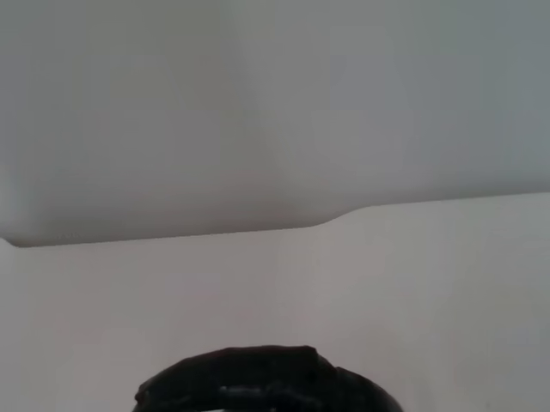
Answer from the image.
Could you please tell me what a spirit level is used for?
A spirit level is used to check whether a surface is perfectly horizontal or vertical.
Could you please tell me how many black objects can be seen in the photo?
There is one black object in view.
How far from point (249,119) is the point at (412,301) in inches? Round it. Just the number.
8
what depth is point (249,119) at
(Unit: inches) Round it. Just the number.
18
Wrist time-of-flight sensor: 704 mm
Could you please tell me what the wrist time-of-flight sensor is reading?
The wrist time-of-flight sensor is reading 704 mm.
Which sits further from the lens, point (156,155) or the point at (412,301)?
point (156,155)
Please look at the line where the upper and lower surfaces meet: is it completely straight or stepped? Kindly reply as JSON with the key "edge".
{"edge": "stepped"}
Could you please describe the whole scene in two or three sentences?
The view is filled by two plain, smooth surfaces, a grey one above and a paler, whitish one below, which meet along an edge with a slight step in it. A dark, curved object, probably part of the gripper, comes in at the bottom of the photo. Nothing else can be made out clearly.
